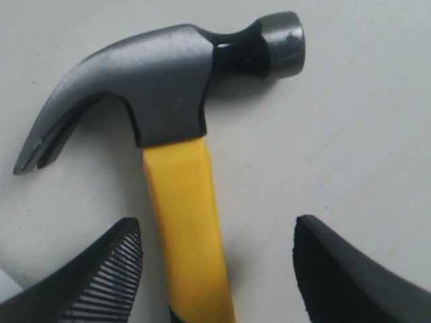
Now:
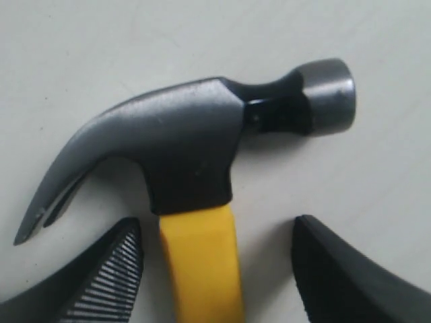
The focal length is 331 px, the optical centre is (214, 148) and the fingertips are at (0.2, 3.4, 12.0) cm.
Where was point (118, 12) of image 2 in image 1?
out of view
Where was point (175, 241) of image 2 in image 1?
[157, 169]
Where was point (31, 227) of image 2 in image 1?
[28, 157]
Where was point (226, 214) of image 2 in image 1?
[201, 146]
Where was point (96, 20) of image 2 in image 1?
out of view
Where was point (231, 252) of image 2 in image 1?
[207, 179]
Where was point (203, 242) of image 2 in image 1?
[182, 170]
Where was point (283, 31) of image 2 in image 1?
out of view
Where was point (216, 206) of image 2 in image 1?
[192, 139]
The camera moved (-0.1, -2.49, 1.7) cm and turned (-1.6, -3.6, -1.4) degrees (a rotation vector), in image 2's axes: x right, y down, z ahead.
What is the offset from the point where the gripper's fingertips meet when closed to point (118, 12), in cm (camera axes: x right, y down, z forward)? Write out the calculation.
In image 1: out of view, so can't triangulate
Estimated depth ≈ 11.1 cm
Right of the camera = (x - centre x) * depth / focal length = (118 - 214) * 11.1 / 331 = -3.2 cm
Down from the camera = (y - centre y) * depth / focal length = (12 - 148) * 11.1 / 331 = -4.6 cm
Offset = (right, down, depth) - fingertips = (-3.2, -4.6, 11.1) - (0.2, 3.4, 12.0) = (-3.4, -8.0, -0.9) cm
Between the fingers? no
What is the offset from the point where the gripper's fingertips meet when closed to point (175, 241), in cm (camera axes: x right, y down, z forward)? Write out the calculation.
In image 1: (157, 169)
Lens distortion: small
Without the rotation = (157, 169) rotated by (1.6, 3.6, 1.4) degrees = (178, 158)
Disparity in y = 158 - 241 = -83 px
Pixels from centre = 158 - 148 = 10 px
Depth = (focal length * move down - pixels from centre * move ahead) / disparity = (331 * (-2.49) - 10 * 1.7) / (-83) = (-824.19 - 17) / (-83) = -841.19 / (-83) = 10.1 cm
Right of the camera = (x - centre x) * depth / focal length = (175 - 214) * 10.1 / 331 = -1.2 cm
Down from the camera = (y - centre y) * depth / focal length = (241 - 148) * 10.1 / 331 = 2.8 cm
Offset = (right, down, depth) - fingertips = (-1.2, 2.8, 10.1) - (0.2, 3.4, 12.0) = (-1.4, -0.6, -1.9) cm
Between the fingers? maybe
